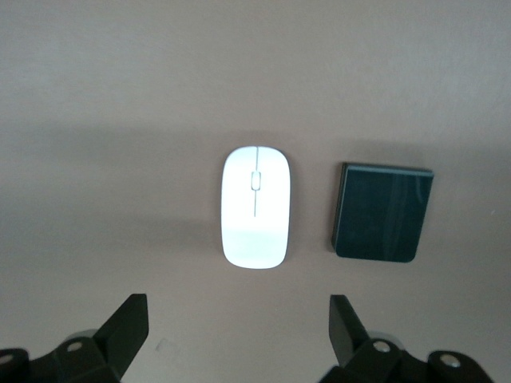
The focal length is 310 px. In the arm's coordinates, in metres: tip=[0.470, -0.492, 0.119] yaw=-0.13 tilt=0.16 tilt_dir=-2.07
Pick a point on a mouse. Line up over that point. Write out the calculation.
Mouse: at (256, 175)
Going straight down, the gripper lands at: (252, 239)
Gap right in the picture ≈ 0.004 m
Gap up in the picture ≈ 0.054 m
Picture right, in the arm's axes = (cos(yaw), sin(yaw)) = (cos(-0.13), sin(-0.13)) = (0.992, -0.130)
Picture up, in the arm's axes = (-sin(yaw), cos(yaw)) = (0.130, 0.992)
Move = gap right · picture right + gap up · picture up = 0.004 · (0.992, -0.130) + 0.054 · (0.130, 0.992) = (0.011, 0.053) m
New position = tip + move = (0.470, -0.492) + (0.011, 0.053) = (0.481, -0.439) m
Length of the move = √(0.011² + 0.053²) = 0.054 m
Lined up before the move (within 0.02 m)? 0.054 ≥ 0.02, so no
